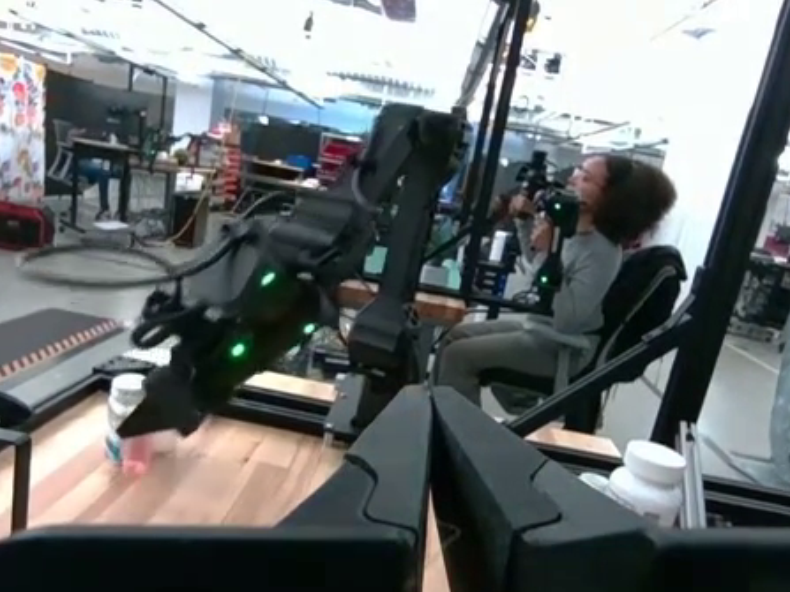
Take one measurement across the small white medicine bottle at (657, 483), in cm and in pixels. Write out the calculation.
Real size ≈ 5.5 cm
Endpoints: (625, 467), (681, 495)
Apparent size = sqrt((681 - 625)^2 + (495 - 467)^2) = 63 px
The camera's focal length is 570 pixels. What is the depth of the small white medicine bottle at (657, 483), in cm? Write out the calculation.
Depth = focal length * real size / apparent size = 570 * 5.5 / 63 = 49.8 cm
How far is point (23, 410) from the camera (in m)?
0.600
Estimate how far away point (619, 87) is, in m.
4.245
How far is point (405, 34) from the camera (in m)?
4.567
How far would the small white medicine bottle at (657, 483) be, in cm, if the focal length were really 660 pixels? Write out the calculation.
Depth = focal length * real size / apparent size = 660 * 5.5 / 63 = 57.6 cm
